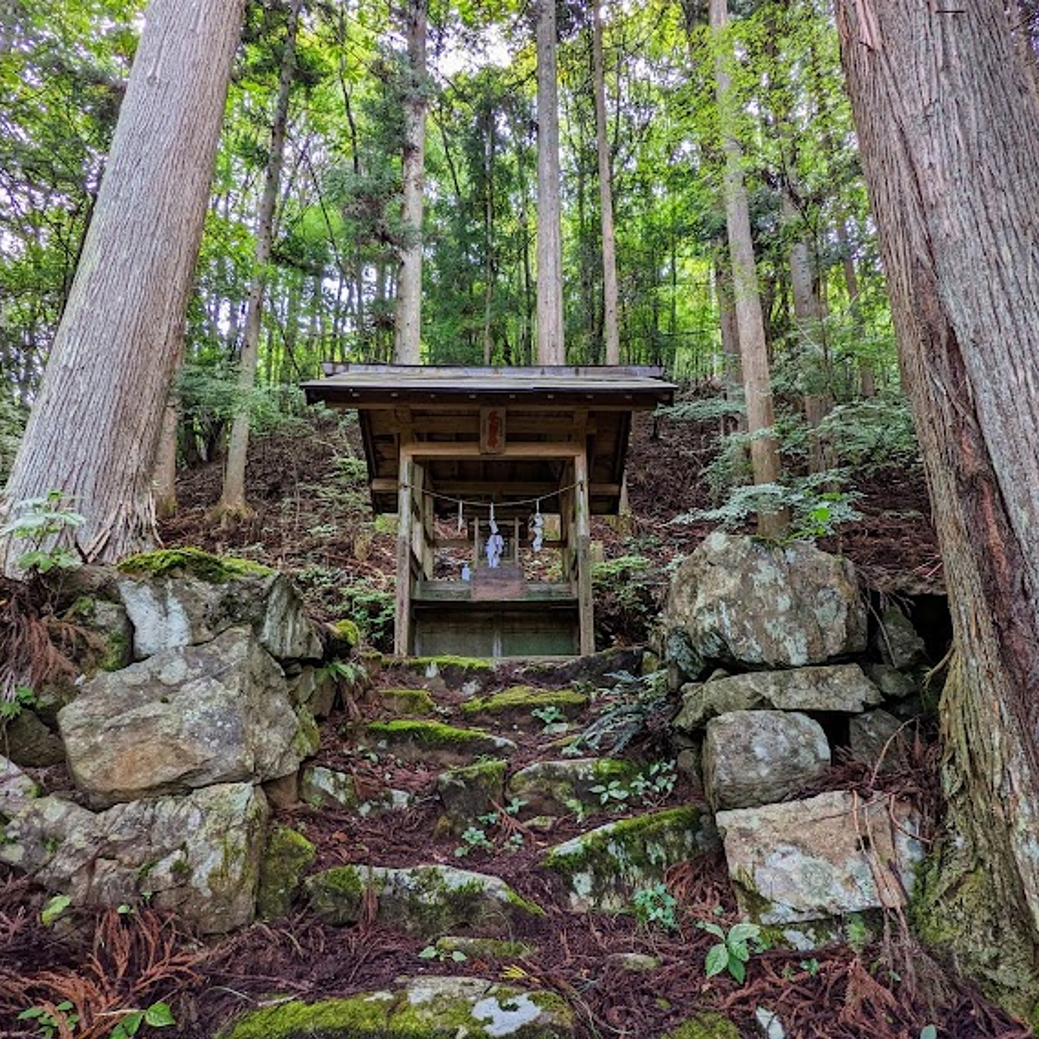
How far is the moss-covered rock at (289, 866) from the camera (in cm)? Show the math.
Endpoints: (294, 829), (270, 920)
Real size ~ 37.3 cm
Size in the image = sqrt((294 - 270)**2 + (920 - 829)**2) = 94 px
Focal length ~ 630 px
Depth = focal length * real size / size in the image = 630 * 37.3 / 94 = 250.0 cm
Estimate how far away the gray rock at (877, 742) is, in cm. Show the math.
Endpoints: (877, 709), (877, 768)
Real size ~ 27.2 cm
Size in the image = 768 - 709 = 59 px
Depth = focal length * real size / size in the image = 630 * 27.2 / 59 = 290.4 cm
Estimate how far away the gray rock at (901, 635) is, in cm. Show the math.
Endpoints: (882, 605), (919, 663)
Real size ~ 34.1 cm
Size in the image = sqrt((919 - 882)**2 + (663 - 605)**2) = 69 px
Depth = focal length * real size / size in the image = 630 * 34.1 / 69 = 311.3 cm
